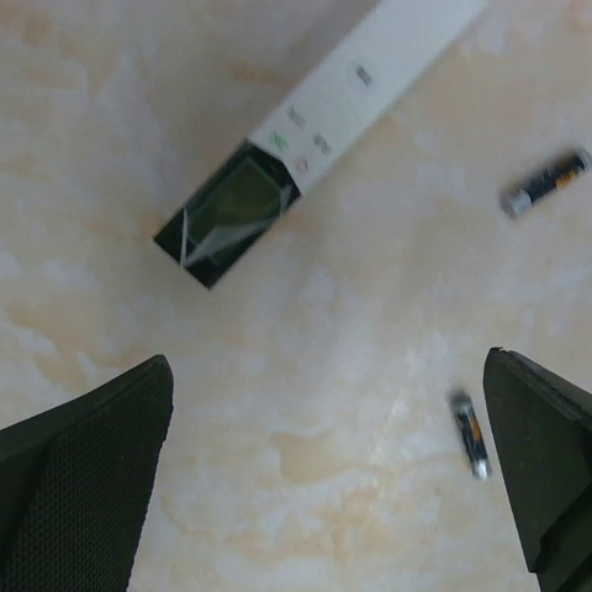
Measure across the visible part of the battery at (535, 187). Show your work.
Physical span ~ 4.3 cm
Edges: (503, 209), (589, 153)
Span in the image = sqrt((589 - 503)**2 + (209 - 153)**2) = 103 px
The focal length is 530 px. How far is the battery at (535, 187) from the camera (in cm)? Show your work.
Depth = focal length * physical span / span in the image = 530 * 4.3 / 103 = 22.1 cm
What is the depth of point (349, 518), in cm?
26.0
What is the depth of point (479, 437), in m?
0.252
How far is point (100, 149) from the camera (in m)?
0.207
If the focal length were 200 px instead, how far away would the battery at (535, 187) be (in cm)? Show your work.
Depth = focal length * physical span / span in the image = 200 * 4.3 / 103 = 8.3 cm
